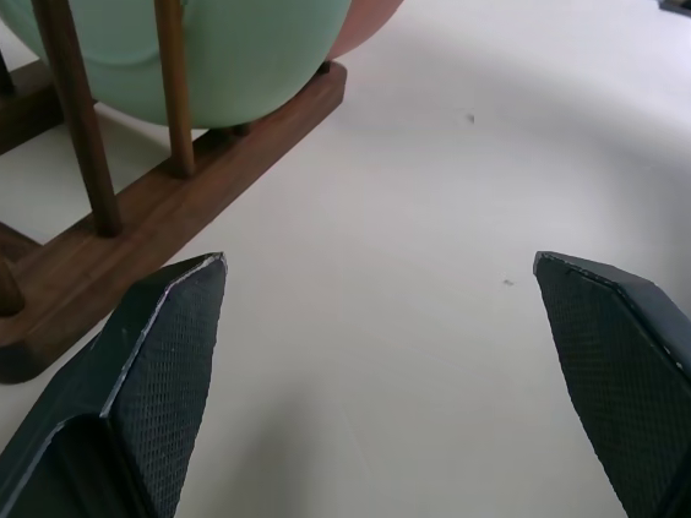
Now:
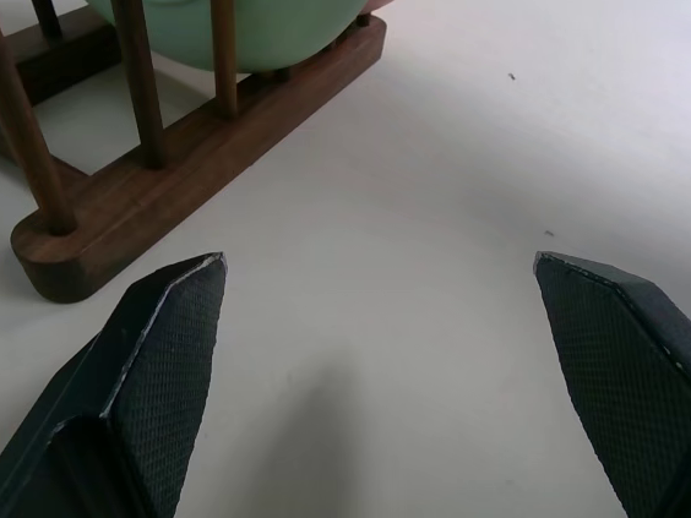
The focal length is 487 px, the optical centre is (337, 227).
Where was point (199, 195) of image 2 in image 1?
[155, 259]
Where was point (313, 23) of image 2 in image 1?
[267, 86]
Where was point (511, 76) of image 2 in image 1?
[469, 117]
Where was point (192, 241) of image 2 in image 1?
hidden
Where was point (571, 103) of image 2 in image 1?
[529, 144]
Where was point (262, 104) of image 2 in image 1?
[220, 161]
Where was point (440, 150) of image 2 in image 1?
[401, 199]
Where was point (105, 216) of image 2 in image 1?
[55, 291]
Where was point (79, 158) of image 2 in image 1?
[30, 222]
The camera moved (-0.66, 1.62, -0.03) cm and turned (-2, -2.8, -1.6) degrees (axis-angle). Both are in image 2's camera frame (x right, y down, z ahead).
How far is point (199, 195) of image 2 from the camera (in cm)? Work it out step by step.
In image 1: (155, 259)
Lens distortion: small
Corrected for the turn = (155, 259) rotated by (2, 2.8, 1.6) degrees = (181, 237)
Shift in y = 237 - 195 = 42 px
Pixels from centre = 237 - 227 = 10 px
Depth = (focal length · move down - pixels from centre · move ahead) / shift = (487 · 1.62 - 10 · (-0.03)) / 42 = (788.94 - (-0.3)) / 42 = 789.24 / 42 = 18.8 cm
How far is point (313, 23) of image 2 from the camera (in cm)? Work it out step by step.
In image 1: (267, 86)
Lens distortion: small
Corrected for the turn = (267, 86) rotated by (2, 2.8, 1.6) degrees = (295, 67)
Shift in y = 67 - 23 = 44 px
Pixels from centre = 67 - 227 = -160 px
Depth = (focal length · move down - pixels from centre · move ahead) / shift = (487 · 1.62 - (-160) · (-0.03)) / 44 = (788.94 - 4.8) / 44 = 784.14 / 44 = 17.8 cm
